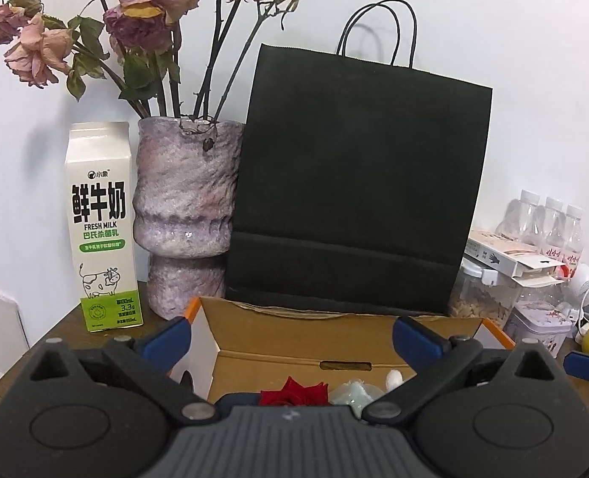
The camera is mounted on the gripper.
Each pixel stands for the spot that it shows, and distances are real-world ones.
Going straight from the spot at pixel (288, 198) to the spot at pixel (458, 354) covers 10 inches.
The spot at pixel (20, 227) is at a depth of 18 inches.
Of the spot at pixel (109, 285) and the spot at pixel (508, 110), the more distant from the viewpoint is the spot at pixel (508, 110).
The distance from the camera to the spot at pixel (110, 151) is 11 inches.
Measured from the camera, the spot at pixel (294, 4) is 7 inches away.
